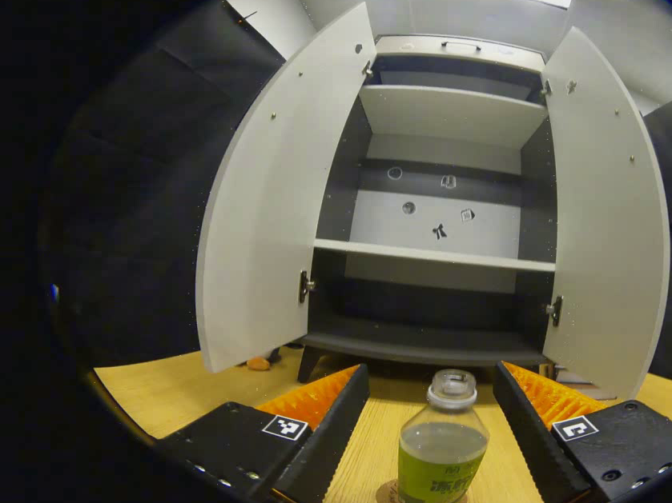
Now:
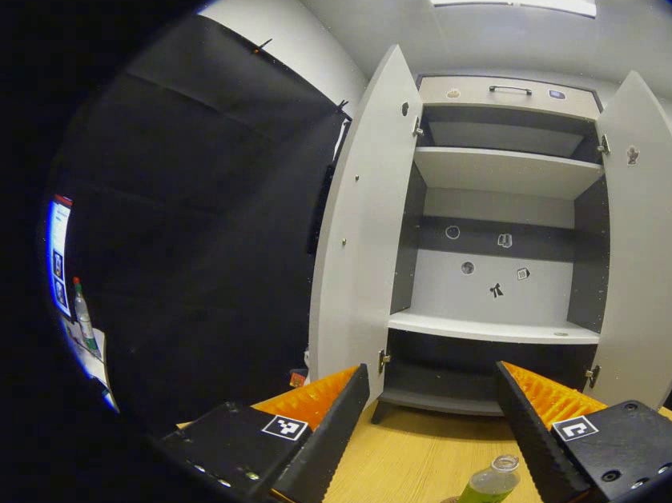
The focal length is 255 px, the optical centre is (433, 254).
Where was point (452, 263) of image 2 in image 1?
[392, 203]
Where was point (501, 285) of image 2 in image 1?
[445, 226]
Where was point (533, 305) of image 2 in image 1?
[479, 246]
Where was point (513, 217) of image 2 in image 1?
[457, 160]
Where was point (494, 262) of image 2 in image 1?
[437, 203]
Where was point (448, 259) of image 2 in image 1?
[389, 199]
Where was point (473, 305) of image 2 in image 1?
[415, 243]
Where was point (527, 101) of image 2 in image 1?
[476, 54]
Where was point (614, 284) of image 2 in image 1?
[564, 205]
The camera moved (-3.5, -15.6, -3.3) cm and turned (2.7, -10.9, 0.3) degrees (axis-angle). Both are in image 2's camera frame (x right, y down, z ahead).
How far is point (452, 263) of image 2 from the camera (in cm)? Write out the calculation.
Same point in image 1: (392, 203)
Lens distortion: too large to triangulate
Depth ~ 74.9 cm
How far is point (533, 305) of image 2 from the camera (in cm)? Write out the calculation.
Same point in image 1: (479, 246)
Lens distortion: too large to triangulate
Depth ~ 70.1 cm
